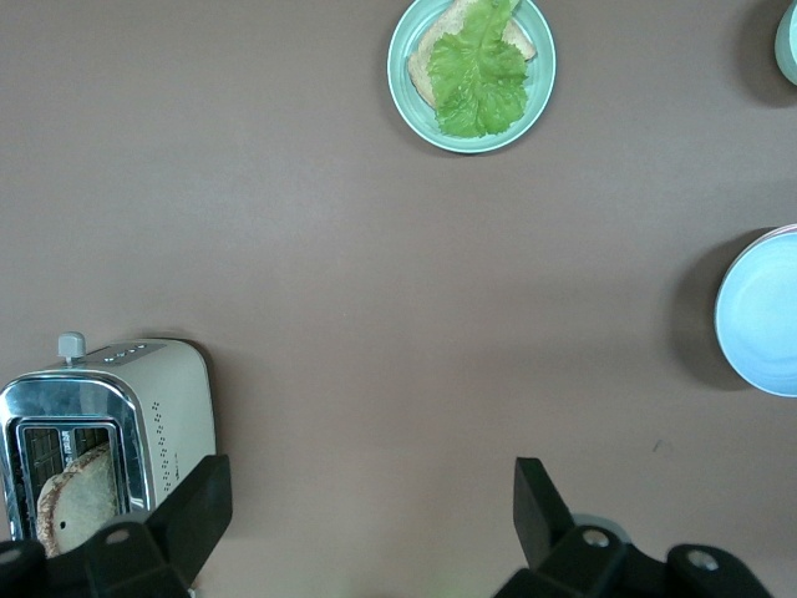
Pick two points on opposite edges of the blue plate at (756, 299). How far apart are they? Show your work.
Actual span ≈ 18.1 cm
Edge pixels: (755, 242), (755, 385)
Span in pixels = 385 - 242 = 143 px
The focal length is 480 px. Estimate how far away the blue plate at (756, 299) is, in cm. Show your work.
Depth = focal length · actual span / span in pixels = 480 · 18.1 / 143 = 60.8 cm
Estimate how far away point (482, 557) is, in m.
0.677
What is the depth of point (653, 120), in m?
0.595
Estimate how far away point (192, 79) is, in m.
0.598
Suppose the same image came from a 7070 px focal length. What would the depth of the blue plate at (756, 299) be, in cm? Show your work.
Depth = focal length · actual span / span in pixels = 7070 · 18.1 / 143 = 894.9 cm
